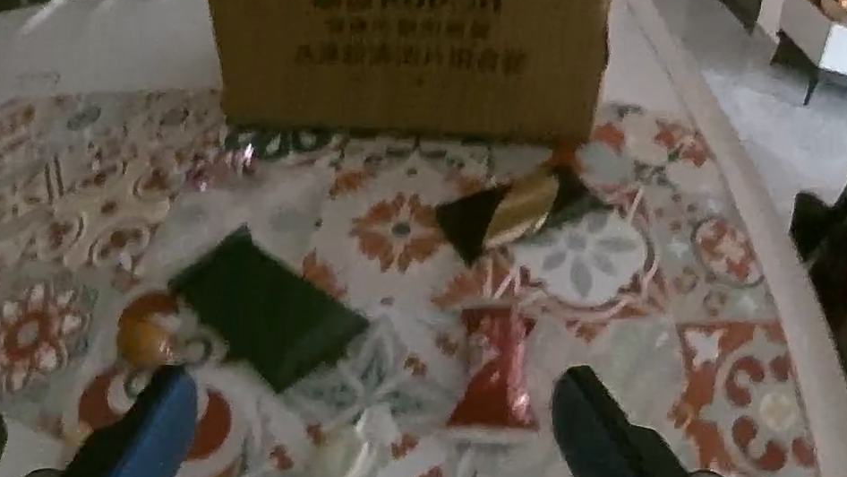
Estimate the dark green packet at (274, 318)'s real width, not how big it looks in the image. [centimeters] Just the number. 4.6
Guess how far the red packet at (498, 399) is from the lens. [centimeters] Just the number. 19.2
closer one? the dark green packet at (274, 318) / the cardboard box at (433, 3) dark green packet
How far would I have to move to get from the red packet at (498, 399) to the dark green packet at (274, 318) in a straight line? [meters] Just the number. 0.101
